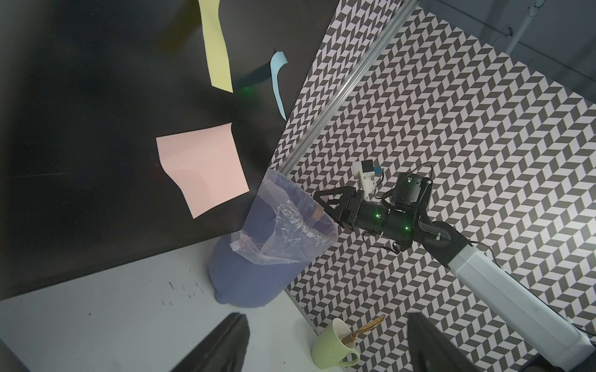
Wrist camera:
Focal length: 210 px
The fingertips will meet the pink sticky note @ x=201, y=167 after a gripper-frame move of 11.2 centimeters left, 1.8 centimeters up and 13.8 centimeters forward.
